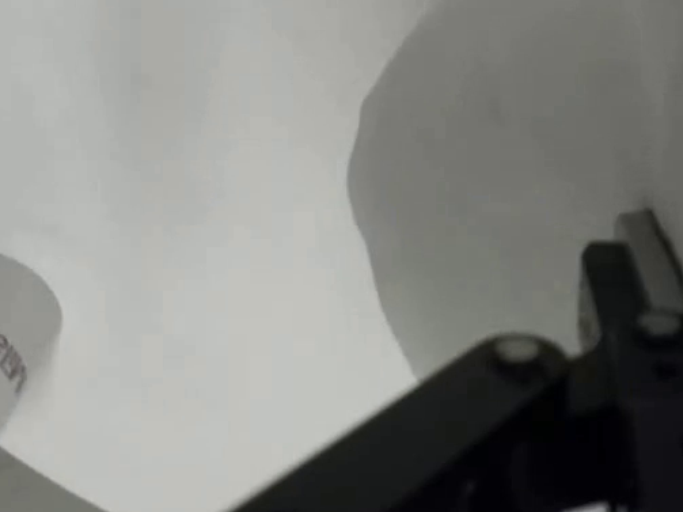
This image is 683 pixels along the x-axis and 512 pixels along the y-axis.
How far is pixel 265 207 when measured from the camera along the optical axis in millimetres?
525

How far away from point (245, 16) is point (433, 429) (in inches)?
14.78

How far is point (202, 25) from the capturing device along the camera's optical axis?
46.4 centimetres

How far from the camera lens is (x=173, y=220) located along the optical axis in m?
0.545

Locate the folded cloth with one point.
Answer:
[530, 117]

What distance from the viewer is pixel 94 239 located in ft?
1.858

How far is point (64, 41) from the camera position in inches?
19.18

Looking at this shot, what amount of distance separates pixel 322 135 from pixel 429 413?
38.6cm

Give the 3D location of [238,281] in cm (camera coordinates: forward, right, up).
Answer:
(56.4, -5.5, -1.3)

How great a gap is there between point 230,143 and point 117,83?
59 millimetres

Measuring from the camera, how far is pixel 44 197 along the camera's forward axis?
555 millimetres

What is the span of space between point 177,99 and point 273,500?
0.414 m

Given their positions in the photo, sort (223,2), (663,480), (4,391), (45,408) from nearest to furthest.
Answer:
(663,480) → (223,2) → (4,391) → (45,408)

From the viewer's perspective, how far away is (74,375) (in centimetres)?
64.5

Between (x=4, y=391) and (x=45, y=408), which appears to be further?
(x=45, y=408)

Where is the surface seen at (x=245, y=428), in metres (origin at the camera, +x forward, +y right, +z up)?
(0.643, -0.057, -0.106)

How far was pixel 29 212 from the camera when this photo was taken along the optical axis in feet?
1.849

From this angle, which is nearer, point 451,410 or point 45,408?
point 451,410
